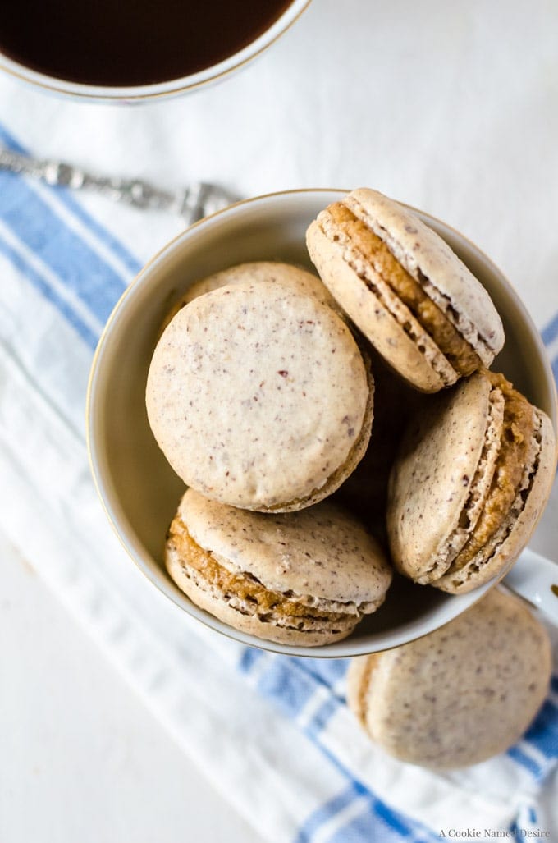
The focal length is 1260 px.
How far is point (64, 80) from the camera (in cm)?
28.1
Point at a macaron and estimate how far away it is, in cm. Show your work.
Pixel: (260, 397)
Edges: (186, 306), (335, 488)
Span in pixels = √((335 − 186)² + (488 − 306)²) = 235 px
Real span ≈ 4.7 cm
Depth = focal length × real span / span in pixels = 1260 × 4.7 / 235 = 25.2 cm
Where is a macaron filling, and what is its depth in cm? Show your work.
Pixel: (501, 481)
Edges: (458, 586), (525, 399)
Span in pixels = √((525 − 458)² + (586 − 399)²) = 199 px
Real span ≈ 3.9 cm
Depth = focal length × real span / span in pixels = 1260 × 3.9 / 199 = 24.7 cm
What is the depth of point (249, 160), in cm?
33.0
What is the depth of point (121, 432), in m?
0.28
